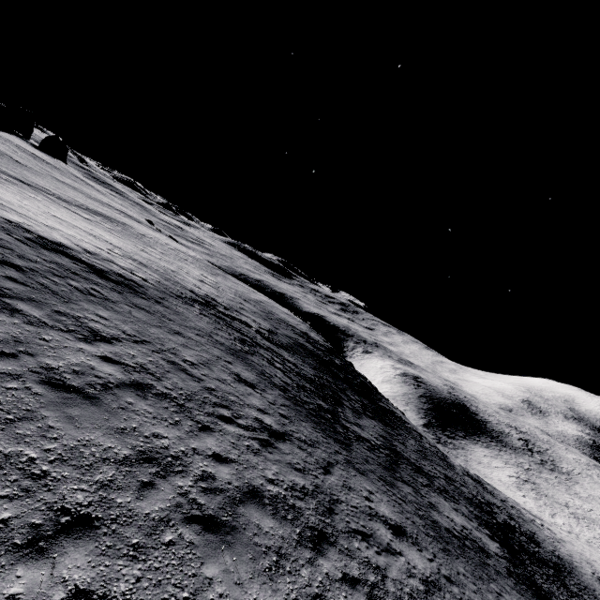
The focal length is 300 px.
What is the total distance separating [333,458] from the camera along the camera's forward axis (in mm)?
12523

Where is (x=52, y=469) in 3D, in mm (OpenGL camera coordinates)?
(-4030, -2761, -4895)

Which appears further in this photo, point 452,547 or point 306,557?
point 452,547

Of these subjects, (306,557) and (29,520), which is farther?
(306,557)

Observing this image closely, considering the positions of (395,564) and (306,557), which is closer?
(306,557)

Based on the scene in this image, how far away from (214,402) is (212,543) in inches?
188

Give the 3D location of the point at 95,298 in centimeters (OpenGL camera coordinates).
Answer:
(-773, 5, -1132)

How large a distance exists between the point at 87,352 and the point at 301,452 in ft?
25.5

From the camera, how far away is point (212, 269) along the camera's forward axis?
37875mm

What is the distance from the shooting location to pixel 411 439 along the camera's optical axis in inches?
1017

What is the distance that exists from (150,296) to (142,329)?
416cm

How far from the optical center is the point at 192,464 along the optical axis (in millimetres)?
6961

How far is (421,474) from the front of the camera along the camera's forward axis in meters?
19.7

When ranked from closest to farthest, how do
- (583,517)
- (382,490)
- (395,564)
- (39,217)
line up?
(395,564)
(382,490)
(39,217)
(583,517)

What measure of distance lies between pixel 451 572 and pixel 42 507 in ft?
44.2

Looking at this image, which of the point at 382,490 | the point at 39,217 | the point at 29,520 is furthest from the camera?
the point at 39,217

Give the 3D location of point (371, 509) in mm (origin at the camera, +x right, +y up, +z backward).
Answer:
(2622, -7661, -10969)

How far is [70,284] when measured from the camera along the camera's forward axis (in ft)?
36.5

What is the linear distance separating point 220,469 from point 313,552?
9.59 feet

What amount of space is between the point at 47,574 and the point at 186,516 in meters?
2.28

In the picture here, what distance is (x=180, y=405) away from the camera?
8.68 meters

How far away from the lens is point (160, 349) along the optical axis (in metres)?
10.9

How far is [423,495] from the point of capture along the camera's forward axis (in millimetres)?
16484
